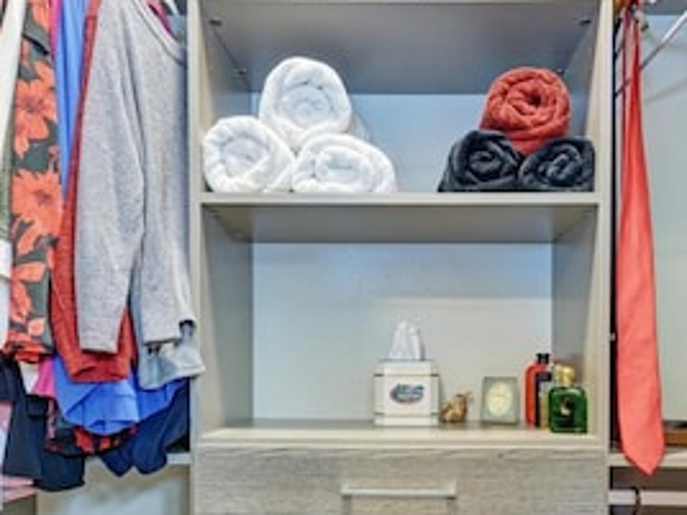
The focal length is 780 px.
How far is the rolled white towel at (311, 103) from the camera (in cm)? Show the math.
Edges: (257, 109), (353, 109)
True size ≈ 15.9 cm
Size in the image = 353 − 257 = 96 px
Depth = focal length × true size ÷ size in the image = 780 × 15.9 ÷ 96 = 129.2 cm
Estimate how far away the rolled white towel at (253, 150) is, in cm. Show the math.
Edges: (201, 155), (295, 155)
True size ≈ 15.1 cm
Size in the image = 295 − 201 = 94 px
Depth = focal length × true size ÷ size in the image = 780 × 15.1 ÷ 94 = 125.3 cm
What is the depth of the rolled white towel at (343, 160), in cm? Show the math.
Edges: (292, 171), (395, 171)
True size ≈ 16.8 cm
Size in the image = 395 − 292 = 103 px
Depth = focal length × true size ÷ size in the image = 780 × 16.8 ÷ 103 = 127.2 cm
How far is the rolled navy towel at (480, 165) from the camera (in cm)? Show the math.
Edges: (446, 161), (523, 161)
True size ≈ 12.8 cm
Size in the image = 523 − 446 = 77 px
Depth = focal length × true size ÷ size in the image = 780 × 12.8 ÷ 77 = 129.7 cm
